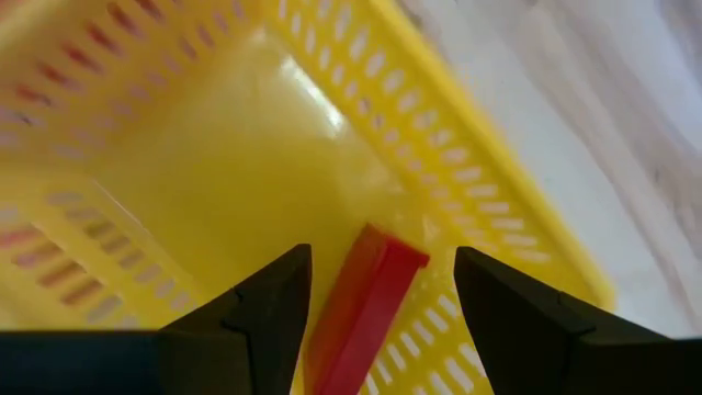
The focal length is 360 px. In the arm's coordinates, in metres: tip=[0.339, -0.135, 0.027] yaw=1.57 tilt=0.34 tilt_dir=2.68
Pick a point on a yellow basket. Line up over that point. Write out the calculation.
Yellow basket: pixel (169, 116)
Where the gripper would land: (384, 258)
Error right in the image ≈ -0.072 m
Error up in the image ≈ 0.048 m
Image right, in the arm's axes = (cos(yaw), sin(yaw)) = (cos(1.57), sin(1.57)) = (0.001, 1.000)
Image up, in the arm's axes = (-sin(yaw), cos(yaw)) = (-1.000, 0.001)
Move = error right · image right + error up · image up = -0.072 · (0.001, 1.000) + 0.048 · (-1.000, 0.001) = (-0.048, -0.072) m
Target = tip + move = (0.339, -0.135) + (-0.048, -0.072) = (0.291, -0.207) m
Length of the move = √((-0.048)² + (-0.072)²) = 0.087 m
Lined up before moving (within 0.02 m)? 0.087 ≥ 0.02, so no
